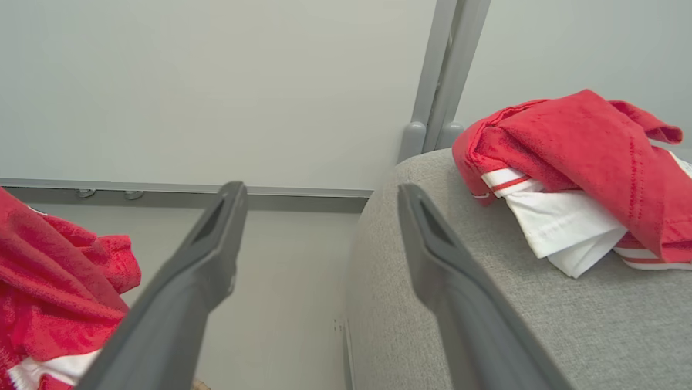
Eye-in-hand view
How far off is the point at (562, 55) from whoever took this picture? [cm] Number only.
64.5

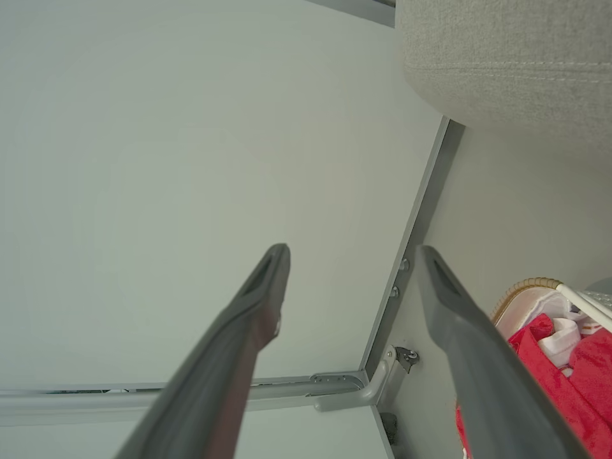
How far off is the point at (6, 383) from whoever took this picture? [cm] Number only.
83.4

